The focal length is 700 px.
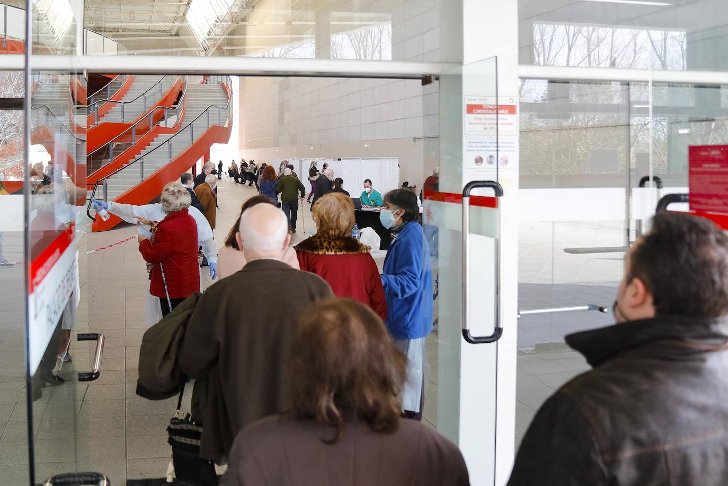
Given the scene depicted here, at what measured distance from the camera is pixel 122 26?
12.8 ft

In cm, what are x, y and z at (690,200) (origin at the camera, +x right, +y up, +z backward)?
(159, 21, -340)

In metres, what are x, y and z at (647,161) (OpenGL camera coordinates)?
(1.58, 0.46, -3.89)

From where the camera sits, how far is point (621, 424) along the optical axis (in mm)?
1230

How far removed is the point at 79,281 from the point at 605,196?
291 cm

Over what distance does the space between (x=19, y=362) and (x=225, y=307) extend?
15.4ft

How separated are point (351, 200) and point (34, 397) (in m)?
2.03

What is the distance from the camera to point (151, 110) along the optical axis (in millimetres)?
20344

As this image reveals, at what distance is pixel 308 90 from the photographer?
26.1 meters

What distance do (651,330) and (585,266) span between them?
13.2 ft

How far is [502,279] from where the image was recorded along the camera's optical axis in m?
3.16

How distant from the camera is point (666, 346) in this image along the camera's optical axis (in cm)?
129

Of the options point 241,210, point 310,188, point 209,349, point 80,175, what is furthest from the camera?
point 310,188

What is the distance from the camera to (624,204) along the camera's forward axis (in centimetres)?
417

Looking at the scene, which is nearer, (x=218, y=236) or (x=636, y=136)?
(x=636, y=136)

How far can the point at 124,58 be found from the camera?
3357 mm

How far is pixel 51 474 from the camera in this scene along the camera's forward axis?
7.61 feet

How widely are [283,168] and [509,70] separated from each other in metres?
16.0

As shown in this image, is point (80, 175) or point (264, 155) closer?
point (80, 175)

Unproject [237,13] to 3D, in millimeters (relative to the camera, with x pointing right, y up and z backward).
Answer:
(-708, 1278, -3898)

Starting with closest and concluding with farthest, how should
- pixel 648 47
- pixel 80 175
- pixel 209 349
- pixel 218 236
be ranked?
pixel 209 349 < pixel 80 175 < pixel 648 47 < pixel 218 236

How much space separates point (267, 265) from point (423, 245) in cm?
176

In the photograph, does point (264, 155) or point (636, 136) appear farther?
point (264, 155)
